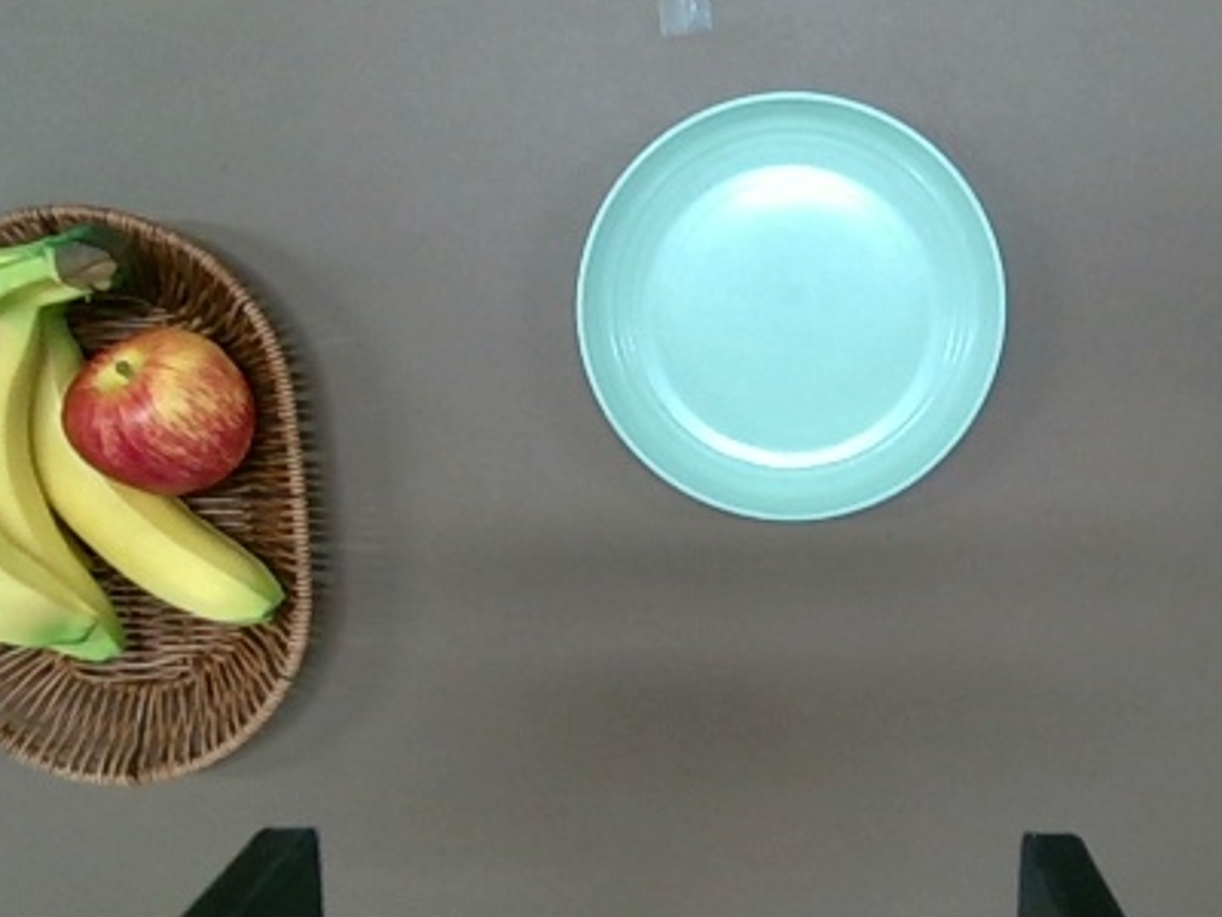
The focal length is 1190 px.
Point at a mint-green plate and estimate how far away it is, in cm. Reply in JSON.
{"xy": [789, 288], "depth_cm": 56.6}
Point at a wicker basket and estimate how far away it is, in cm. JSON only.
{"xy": [145, 716], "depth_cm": 58.8}
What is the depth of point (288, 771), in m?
0.60
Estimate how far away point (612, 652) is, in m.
0.59
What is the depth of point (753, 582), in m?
0.59
